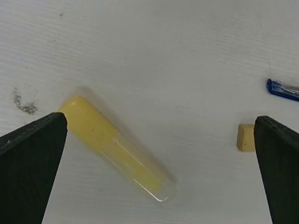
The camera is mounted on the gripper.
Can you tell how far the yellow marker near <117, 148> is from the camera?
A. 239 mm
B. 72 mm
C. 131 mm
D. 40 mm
A
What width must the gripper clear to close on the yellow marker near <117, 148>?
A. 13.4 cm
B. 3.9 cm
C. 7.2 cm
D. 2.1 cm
D
